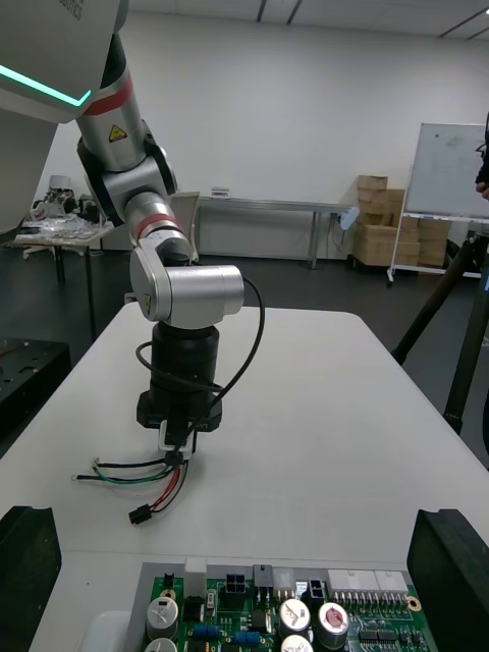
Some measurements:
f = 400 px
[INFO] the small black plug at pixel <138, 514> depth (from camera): 0.46 m
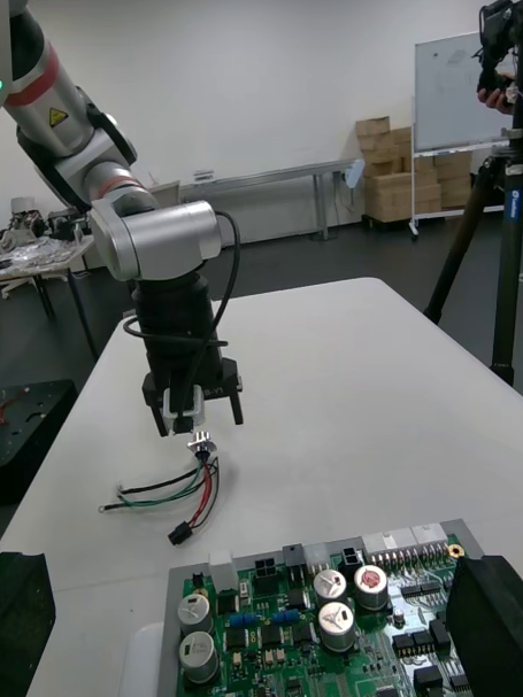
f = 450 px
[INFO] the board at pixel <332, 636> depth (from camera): 0.22 m
